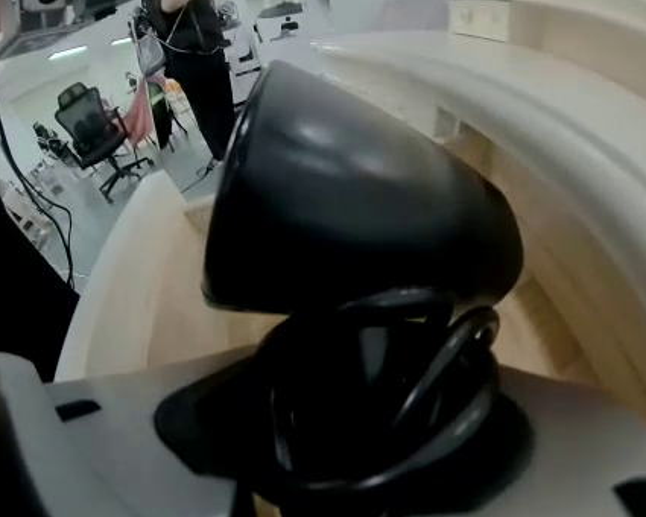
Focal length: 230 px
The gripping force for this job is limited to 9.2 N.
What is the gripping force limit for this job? The gripping force limit is 9.2 N.
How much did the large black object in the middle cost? Can't tell from the photo.
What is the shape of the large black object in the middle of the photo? It is a smooth, rounded shape that is wider at one end than the other.
Between the spot at pixel (263, 192) and the spot at pixel (424, 320), which is nearer the lens? spot at pixel (263, 192)
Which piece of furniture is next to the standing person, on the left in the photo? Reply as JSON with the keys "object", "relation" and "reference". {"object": "office chair", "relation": "left of", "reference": "standing person"}
